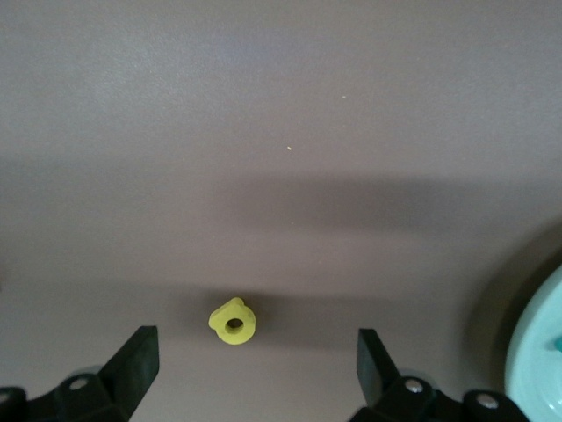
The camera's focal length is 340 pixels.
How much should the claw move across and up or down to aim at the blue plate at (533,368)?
Translate 6.6 inches right and 1.7 inches down.
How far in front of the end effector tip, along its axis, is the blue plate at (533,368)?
Roughly 1.6 inches ahead of the tips.
